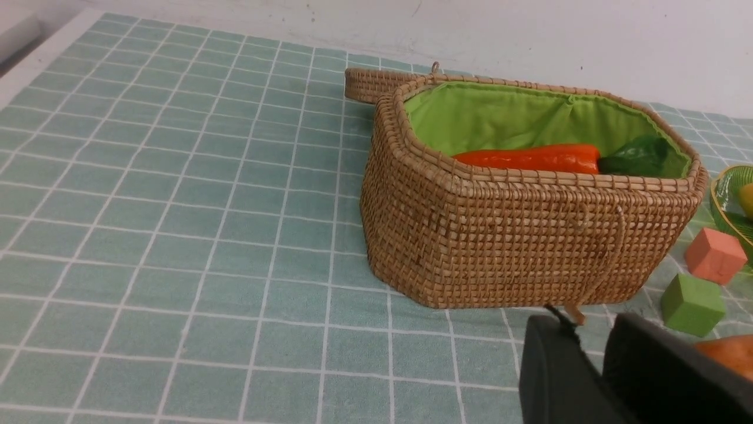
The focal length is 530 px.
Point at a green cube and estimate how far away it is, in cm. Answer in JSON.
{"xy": [694, 310], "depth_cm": 43.7}
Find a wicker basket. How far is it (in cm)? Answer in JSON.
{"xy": [490, 237], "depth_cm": 38.2}
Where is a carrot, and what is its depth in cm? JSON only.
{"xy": [560, 158], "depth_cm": 45.5}
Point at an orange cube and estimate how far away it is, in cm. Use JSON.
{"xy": [715, 254], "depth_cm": 49.2}
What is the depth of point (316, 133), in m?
0.612
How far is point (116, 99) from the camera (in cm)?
58.6
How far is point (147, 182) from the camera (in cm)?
48.6
